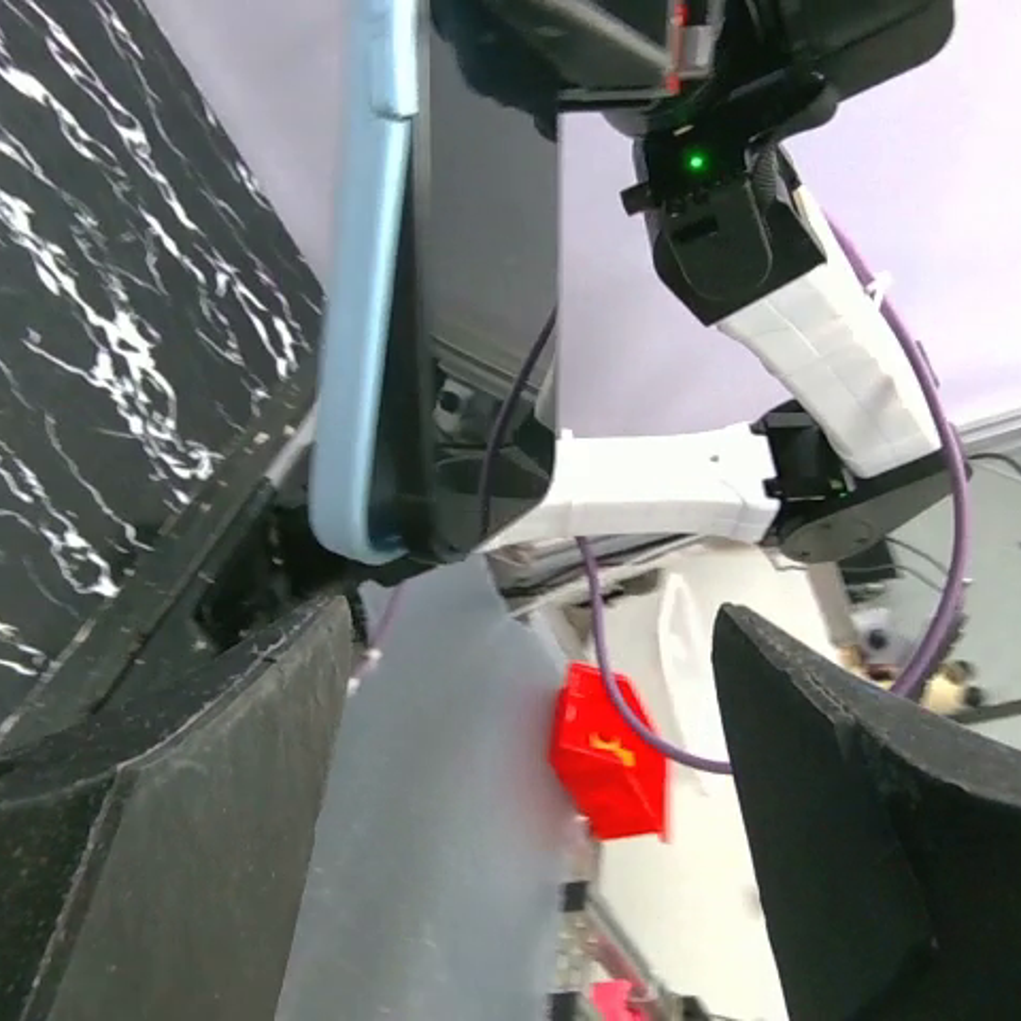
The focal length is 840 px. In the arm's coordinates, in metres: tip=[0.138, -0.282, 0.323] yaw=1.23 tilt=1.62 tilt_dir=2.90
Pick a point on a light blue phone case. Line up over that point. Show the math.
Light blue phone case: at (381, 79)
Where the gripper would land: left of the picture
Gap right in the picture ≈ -0.078 m, after correcting for the viewing angle (in raw pixels, the point is right of the landing spot)
Gap up in the picture ≈ 0.047 m
Picture right, in the arm's axes = (cos(yaw), sin(yaw)) = (cos(1.23), sin(1.23)) = (0.334, 0.942)
Picture up, in the arm's axes = (-sin(yaw), cos(yaw)) = (-0.942, 0.334)
Move = gap right × picture right + gap up × picture up = -0.078 × (0.334, 0.942) + 0.047 × (-0.942, 0.334) = (-0.070, -0.058) m
Goal = tip + move = (0.138, -0.282) + (-0.070, -0.058) = (0.068, -0.340) m
Distance to move = √((-0.070)² + (-0.058)²) = 0.091 m
Already lined up (within 0.02 m)? 0.091 ≥ 0.02, so no
